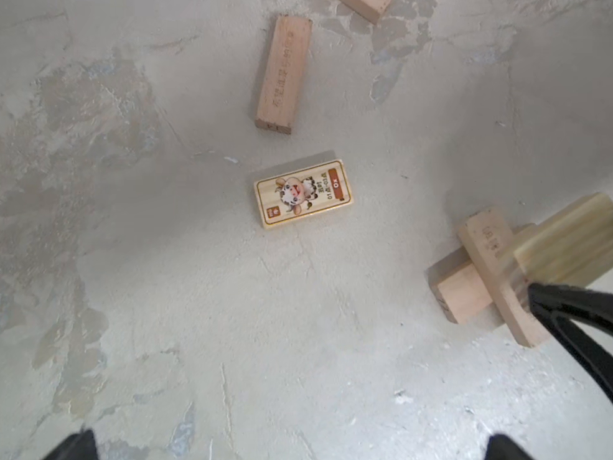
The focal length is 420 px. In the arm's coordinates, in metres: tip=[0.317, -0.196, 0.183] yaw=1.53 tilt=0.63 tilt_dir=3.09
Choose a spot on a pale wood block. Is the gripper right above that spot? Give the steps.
Pale wood block: at (569, 238)
Spot straight below the gripper: (284, 312)
Gap right in the picture ≈ 0.130 m
Gap up in the picture ≈ 0.040 m
Picture right, in the arm's axes = (cos(yaw), sin(yaw)) = (cos(1.53), sin(1.53)) = (0.041, 0.999)
Picture up, in the arm's axes = (-sin(yaw), cos(yaw)) = (-0.999, 0.041)
Move = gap right * picture right + gap up * picture up = 0.130 * (0.041, 0.999) + 0.040 * (-0.999, 0.041) = (-0.035, 0.132) m
Goal = tip + move = (0.317, -0.196) + (-0.035, 0.132) = (0.282, -0.064) m
Distance to move = sqrt((-0.035)^2 + 0.132^2) = 0.137 m
Lined up (within 0.02 m)? 0.137 >= 0.02, so no
